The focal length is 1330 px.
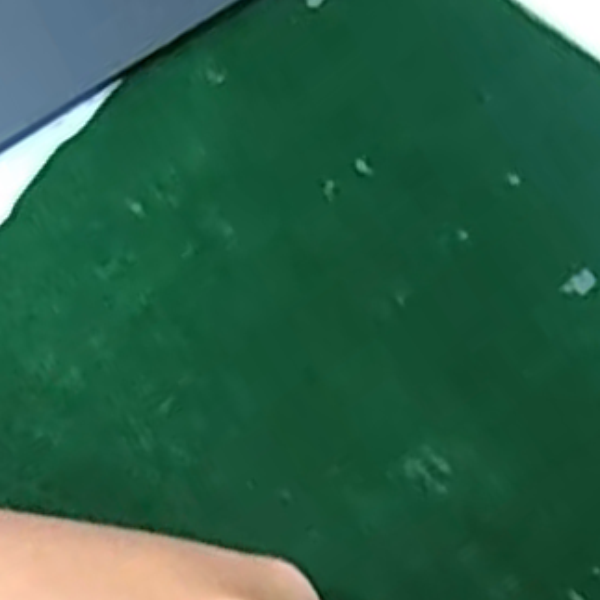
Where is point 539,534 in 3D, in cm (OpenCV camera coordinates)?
(4.3, 4.2, 24.7)

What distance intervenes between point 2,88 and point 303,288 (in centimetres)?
6.9

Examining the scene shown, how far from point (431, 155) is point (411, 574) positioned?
0.079 metres

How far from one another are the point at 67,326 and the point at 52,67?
50mm

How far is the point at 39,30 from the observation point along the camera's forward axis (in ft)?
0.827

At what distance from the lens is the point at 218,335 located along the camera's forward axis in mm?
248

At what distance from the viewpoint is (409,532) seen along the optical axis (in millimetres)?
243

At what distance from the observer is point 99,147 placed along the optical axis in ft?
0.824

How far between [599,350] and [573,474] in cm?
2.4

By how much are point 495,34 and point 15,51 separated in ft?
0.303

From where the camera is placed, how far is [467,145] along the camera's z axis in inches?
10.13

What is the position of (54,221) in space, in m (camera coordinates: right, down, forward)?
(-0.046, -0.015, 0.248)

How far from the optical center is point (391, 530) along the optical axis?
9.53 inches

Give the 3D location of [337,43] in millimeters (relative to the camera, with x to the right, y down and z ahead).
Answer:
(7, -50, 260)

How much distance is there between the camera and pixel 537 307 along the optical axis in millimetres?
254

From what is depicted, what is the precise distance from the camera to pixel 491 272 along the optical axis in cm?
25.4

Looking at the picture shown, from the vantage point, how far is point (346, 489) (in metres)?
0.242
